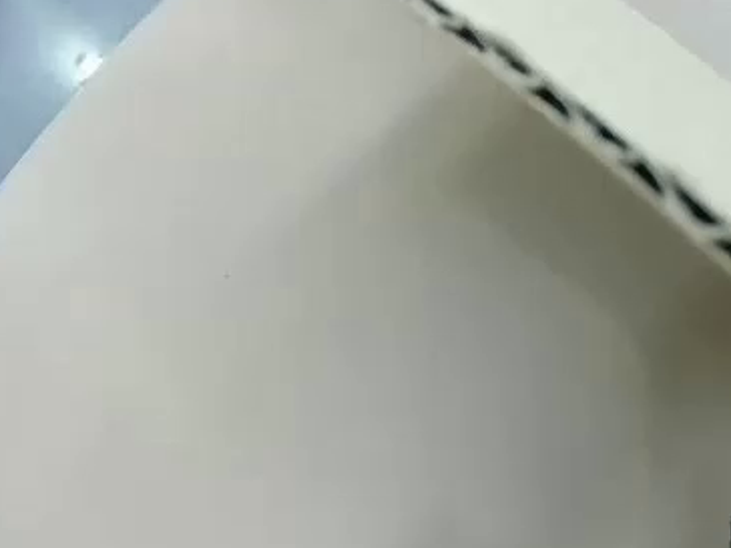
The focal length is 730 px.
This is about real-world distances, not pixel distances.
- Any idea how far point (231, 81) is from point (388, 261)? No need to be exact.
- Approximately 113 millimetres.
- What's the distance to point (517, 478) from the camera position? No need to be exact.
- Point (517, 478) sits about 235 millimetres away.
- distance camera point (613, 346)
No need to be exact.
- Maybe 233 millimetres.
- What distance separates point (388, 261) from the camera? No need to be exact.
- I'd say 267 millimetres.
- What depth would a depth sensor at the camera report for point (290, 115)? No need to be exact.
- I'd say 295 millimetres.
